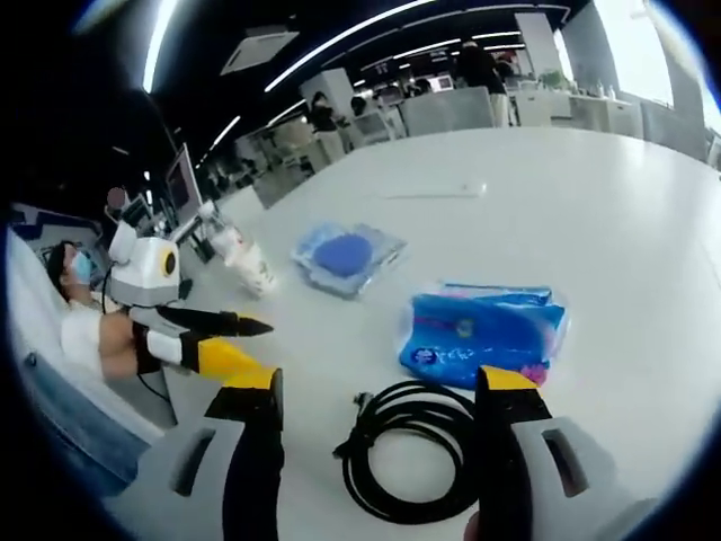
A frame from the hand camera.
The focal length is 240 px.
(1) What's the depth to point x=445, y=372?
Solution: Roughly 17.5 cm
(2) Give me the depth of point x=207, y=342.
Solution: Roughly 12.5 cm
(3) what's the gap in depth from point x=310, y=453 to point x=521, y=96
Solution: Roughly 174.9 cm
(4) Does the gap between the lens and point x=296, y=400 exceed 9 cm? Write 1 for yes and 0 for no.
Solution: 1
